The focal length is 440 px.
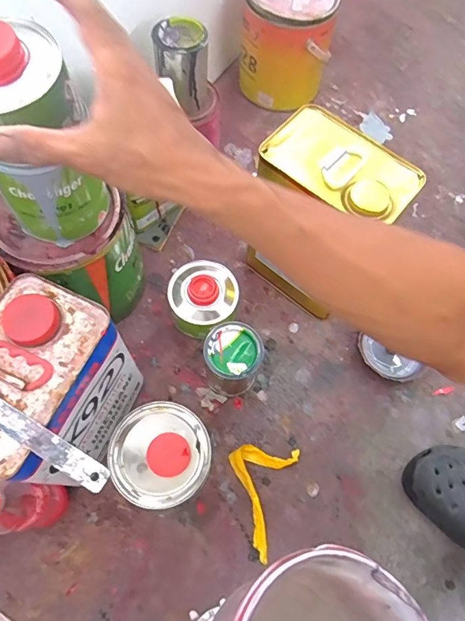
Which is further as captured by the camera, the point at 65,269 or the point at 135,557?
the point at 135,557

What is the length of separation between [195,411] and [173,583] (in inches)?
8.33

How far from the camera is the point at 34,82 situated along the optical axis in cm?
35.3

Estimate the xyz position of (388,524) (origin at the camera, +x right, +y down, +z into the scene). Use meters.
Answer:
(0.205, 0.281, 0.576)

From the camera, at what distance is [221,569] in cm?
55.0

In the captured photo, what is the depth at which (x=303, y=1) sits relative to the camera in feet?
2.403

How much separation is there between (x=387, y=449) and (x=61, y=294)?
0.473 metres

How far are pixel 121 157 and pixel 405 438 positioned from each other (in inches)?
21.02

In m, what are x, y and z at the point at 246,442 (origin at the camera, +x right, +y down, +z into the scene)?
(0.019, 0.184, 0.609)

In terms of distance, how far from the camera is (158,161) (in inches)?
11.88

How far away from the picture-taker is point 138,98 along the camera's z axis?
0.302 m

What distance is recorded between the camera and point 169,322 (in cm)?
67.6

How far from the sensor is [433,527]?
57.4 cm

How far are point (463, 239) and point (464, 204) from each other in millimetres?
66

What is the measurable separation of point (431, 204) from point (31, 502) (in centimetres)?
75.7

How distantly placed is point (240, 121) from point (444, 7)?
61.9 centimetres

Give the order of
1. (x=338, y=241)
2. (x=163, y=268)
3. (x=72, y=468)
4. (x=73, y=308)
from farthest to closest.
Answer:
(x=163, y=268), (x=73, y=308), (x=72, y=468), (x=338, y=241)

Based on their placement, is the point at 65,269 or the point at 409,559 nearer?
the point at 65,269

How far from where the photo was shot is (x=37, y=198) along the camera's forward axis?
0.431m

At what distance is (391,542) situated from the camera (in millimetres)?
570

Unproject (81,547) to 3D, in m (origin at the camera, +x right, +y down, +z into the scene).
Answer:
(-0.192, 0.299, 0.552)

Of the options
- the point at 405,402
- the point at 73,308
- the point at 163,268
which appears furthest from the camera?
the point at 163,268

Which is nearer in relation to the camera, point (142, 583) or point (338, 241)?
point (338, 241)
